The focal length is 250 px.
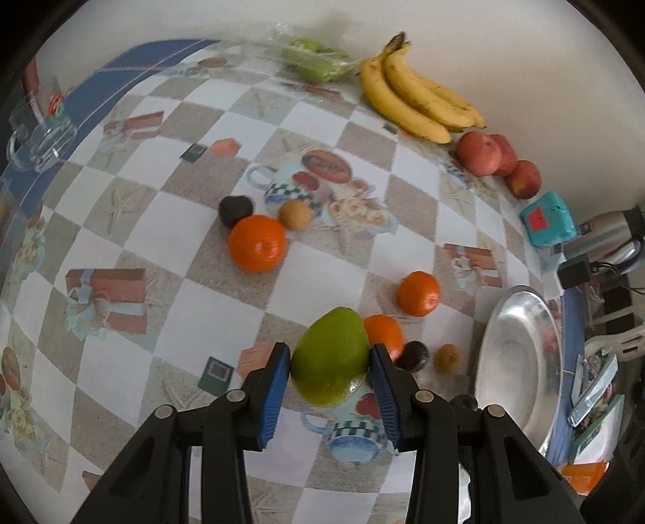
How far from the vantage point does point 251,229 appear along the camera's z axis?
15.1 centimetres

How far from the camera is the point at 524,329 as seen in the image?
25.1cm

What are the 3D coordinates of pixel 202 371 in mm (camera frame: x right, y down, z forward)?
(-84, 60, 147)

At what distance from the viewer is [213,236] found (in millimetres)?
177

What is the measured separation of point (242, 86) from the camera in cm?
22.9

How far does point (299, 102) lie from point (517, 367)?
1.419 feet

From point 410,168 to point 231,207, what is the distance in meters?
0.211

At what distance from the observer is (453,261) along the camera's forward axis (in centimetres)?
24.0

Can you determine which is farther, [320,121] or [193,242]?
[320,121]

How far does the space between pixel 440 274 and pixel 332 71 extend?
303 millimetres

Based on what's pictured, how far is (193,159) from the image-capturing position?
7.42 inches

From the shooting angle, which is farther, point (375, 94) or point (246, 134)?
point (375, 94)

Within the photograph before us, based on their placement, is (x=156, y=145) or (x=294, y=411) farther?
(x=156, y=145)

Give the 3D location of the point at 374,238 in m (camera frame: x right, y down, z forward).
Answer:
(0.043, -0.040, 0.217)

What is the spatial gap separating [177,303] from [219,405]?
11.5 centimetres

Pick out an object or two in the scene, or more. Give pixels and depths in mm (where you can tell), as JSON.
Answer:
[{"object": "green mango", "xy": [331, 356], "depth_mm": 108}, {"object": "glass mug", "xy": [42, 129]}]

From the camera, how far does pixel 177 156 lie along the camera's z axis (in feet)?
0.606

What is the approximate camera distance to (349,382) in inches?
4.32
